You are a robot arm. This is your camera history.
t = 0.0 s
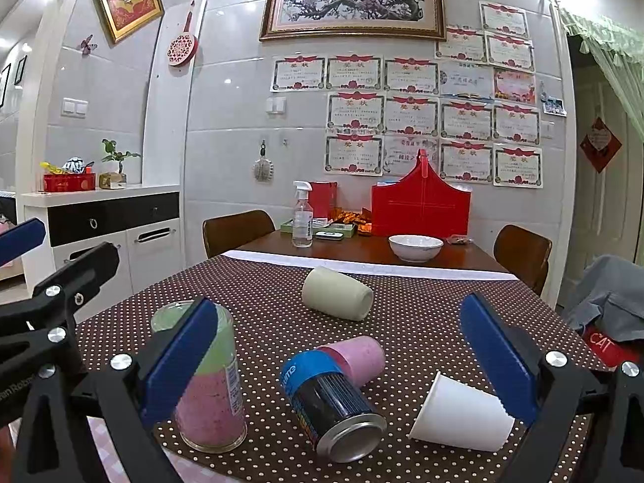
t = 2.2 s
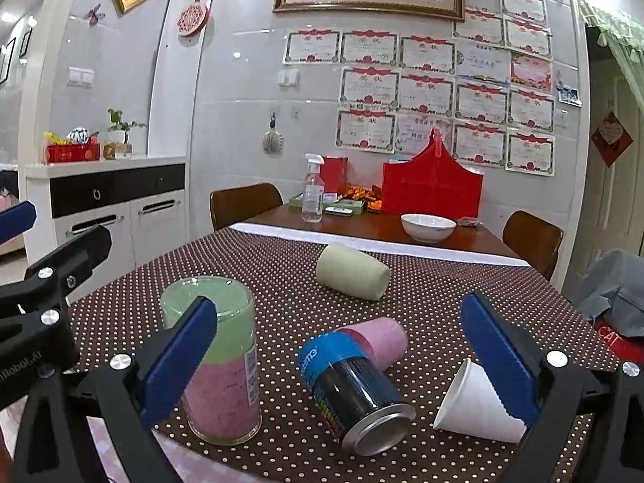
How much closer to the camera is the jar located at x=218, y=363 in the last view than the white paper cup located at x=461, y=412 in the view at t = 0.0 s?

3.2 centimetres.

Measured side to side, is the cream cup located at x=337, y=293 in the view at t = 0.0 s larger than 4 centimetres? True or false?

True.

